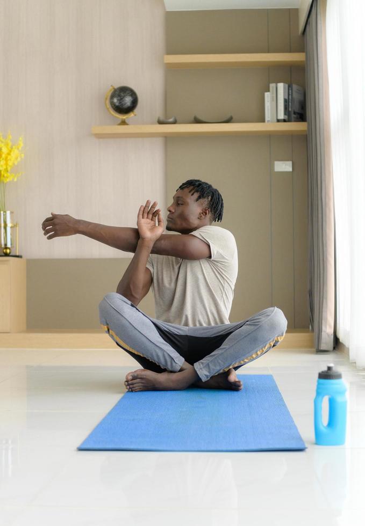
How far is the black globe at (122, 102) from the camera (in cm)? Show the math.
Edges: (109, 100), (138, 100)
True size: about 23.2 cm
Size in the image = 138 - 109 = 29 px
Focal length: about 590 px
Distance = focal length * true size / size in the image = 590 * 23.2 / 29 = 472.0 cm
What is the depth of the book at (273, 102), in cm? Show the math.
Edges: (272, 83), (273, 122)
True size: about 30.8 cm
Size in the image = sqrt((273 - 272)^2 + (122 - 83)^2) = 39 px
Distance = focal length * true size / size in the image = 590 * 30.8 / 39 = 465.9 cm
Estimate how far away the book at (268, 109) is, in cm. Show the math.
Edges: (267, 91), (267, 122)
True size: about 24.3 cm
Size in the image = 122 - 91 = 31 px
Distance = focal length * true size / size in the image = 590 * 24.3 / 31 = 462.5 cm
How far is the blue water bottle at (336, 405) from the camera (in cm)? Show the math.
Edges: (330, 364), (330, 445)
True size: about 21.7 cm
Size in the image = 445 - 364 = 81 px
Distance = focal length * true size / size in the image = 590 * 21.7 / 81 = 158.1 cm
